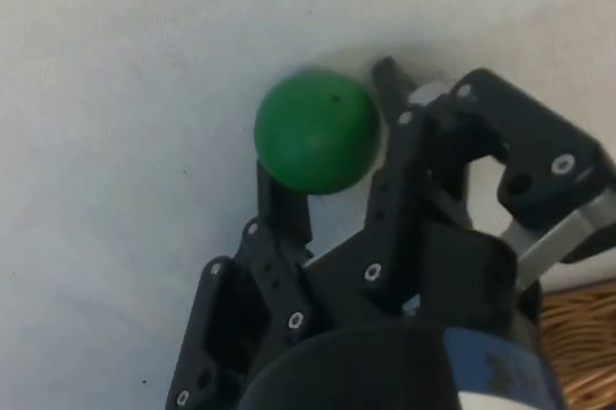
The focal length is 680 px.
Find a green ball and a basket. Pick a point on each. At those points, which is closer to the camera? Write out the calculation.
Green ball: pixel (314, 127), depth ~ 21.8 cm
Basket: pixel (574, 319), depth ~ 28.6 cm
Depths: 21.8 < 28.6
Answer: green ball
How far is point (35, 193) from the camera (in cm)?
30.0
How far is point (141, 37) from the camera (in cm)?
24.5
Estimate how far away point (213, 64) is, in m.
0.249
